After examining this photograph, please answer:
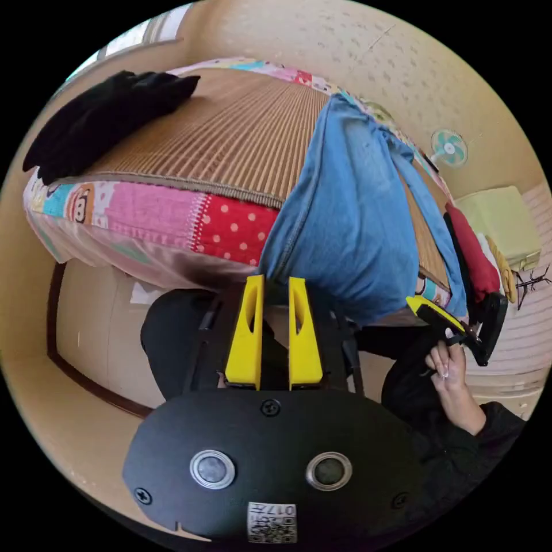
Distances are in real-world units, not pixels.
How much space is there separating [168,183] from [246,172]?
81 mm

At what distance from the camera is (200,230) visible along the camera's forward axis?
133 millimetres

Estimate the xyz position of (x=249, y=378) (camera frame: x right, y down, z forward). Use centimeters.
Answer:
(-1.2, 4.0, 6.0)

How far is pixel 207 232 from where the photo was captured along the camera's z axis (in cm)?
13.4

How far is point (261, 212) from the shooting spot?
0.140 metres

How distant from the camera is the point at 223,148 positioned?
15.0 centimetres

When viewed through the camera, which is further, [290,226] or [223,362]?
[290,226]

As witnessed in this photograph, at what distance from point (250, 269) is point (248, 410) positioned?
0.131m

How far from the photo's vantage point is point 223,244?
0.461 ft

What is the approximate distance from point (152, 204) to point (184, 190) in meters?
0.035

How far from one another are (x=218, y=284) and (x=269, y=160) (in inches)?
6.85

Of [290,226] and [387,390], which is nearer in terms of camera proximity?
[290,226]

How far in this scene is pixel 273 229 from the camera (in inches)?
5.28

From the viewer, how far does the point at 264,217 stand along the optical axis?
0.461 feet

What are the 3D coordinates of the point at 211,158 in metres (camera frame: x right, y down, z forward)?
(-0.075, -0.137, 0.141)

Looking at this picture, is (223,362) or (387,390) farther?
(387,390)

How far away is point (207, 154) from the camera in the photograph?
0.141 meters
